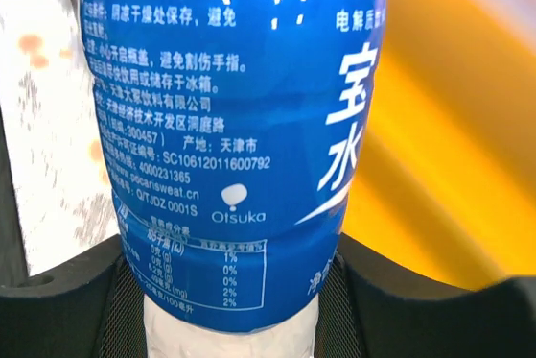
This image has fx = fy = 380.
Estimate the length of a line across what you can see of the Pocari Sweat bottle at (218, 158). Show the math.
Real span ≈ 5.0 cm
Opposite edges: (105, 158), (357, 158)
Span in pixels = 357 - 105 = 252 px
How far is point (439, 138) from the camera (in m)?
0.273
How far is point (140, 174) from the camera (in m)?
0.069
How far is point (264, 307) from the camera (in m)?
0.078
